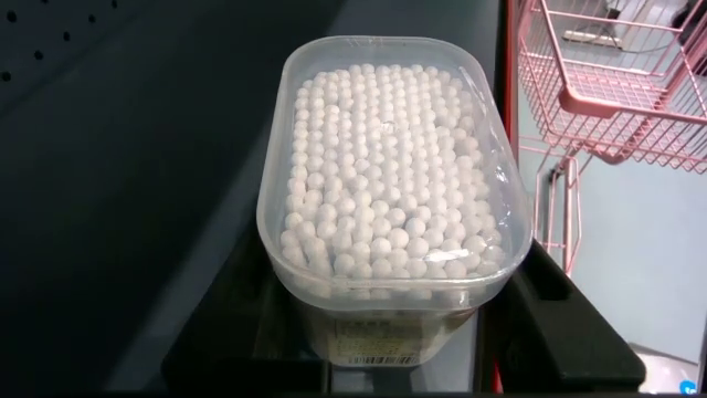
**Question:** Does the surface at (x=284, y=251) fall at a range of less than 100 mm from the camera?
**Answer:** Yep.

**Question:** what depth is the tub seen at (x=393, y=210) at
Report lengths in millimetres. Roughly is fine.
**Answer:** ~91 mm.

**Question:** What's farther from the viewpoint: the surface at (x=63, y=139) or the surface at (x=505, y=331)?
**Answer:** The surface at (x=63, y=139).

